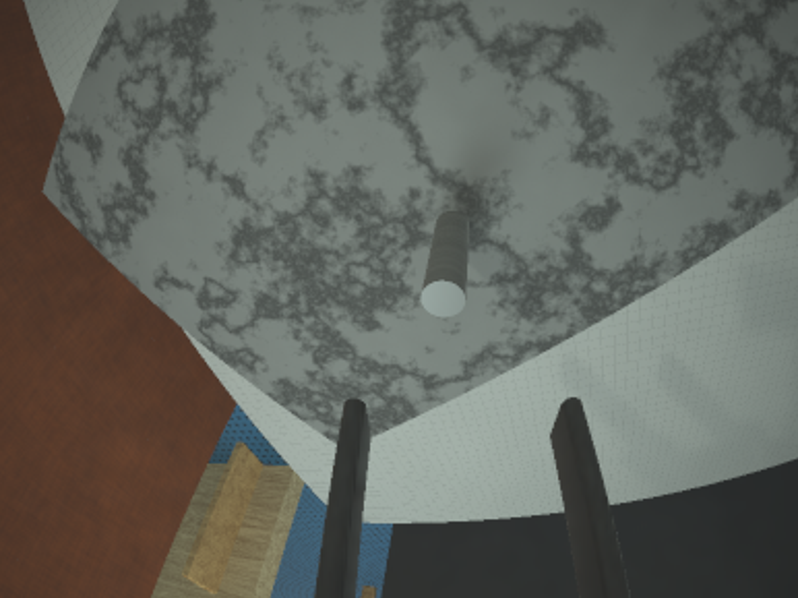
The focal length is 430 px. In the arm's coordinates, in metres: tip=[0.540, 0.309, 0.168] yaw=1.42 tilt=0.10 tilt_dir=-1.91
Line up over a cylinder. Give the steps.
Cylinder: at (447, 265)
Spot straight below the gripper: (472, 223)
Offset right in the image ≈ -0.009 m
Offset up in the image ≈ 0.008 m (as if seen from straight overhead; perspective puts the point's pixel below the landing spot)
Image right, in the arm's axes = (cos(yaw), sin(yaw)) = (cos(1.42), sin(1.42)) = (0.150, 0.989)
Image up, in the arm's axes = (-sin(yaw), cos(yaw)) = (-0.989, 0.150)
Move = offset right × image right + offset up × image up = -0.009 × (0.150, 0.989) + 0.008 × (-0.989, 0.150) = (-0.009, -0.008) m
Goal = tip + move = (0.540, 0.309) + (-0.009, -0.008) = (0.531, 0.301) m
Length of the move = √((-0.009)² + (-0.008)²) = 0.012 m
Lined up already (within 0.02 m)? 0.012 < 0.02, so yes
